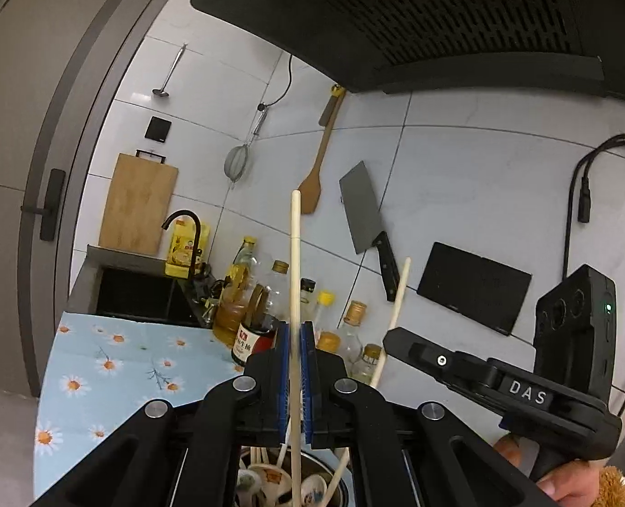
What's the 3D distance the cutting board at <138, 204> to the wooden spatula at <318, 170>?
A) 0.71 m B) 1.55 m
A
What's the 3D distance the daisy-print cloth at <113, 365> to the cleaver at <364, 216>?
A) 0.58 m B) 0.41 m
A
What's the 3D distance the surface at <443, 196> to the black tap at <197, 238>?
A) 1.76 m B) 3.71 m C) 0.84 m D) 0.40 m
C
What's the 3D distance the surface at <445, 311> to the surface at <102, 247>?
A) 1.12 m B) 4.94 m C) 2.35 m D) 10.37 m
A
